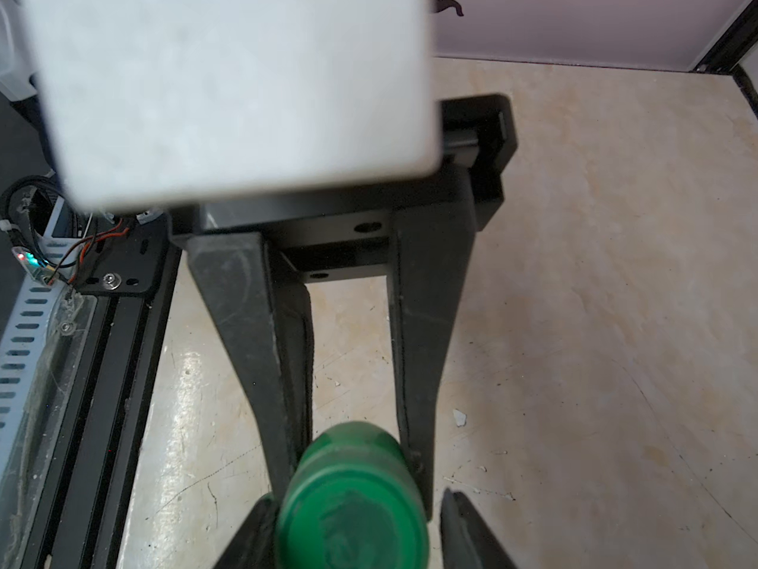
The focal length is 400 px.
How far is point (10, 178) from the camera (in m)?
0.411
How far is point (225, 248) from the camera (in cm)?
9.5
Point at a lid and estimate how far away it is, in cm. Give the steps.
Pixel: (351, 556)
Edges: (276, 527), (427, 527)
Size in the image = 427 - 276 = 151 px
Real size: about 3.2 cm
Distance = focal length * real size / size in the image = 400 * 3.2 / 151 = 8.5 cm
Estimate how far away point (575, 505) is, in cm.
32.0
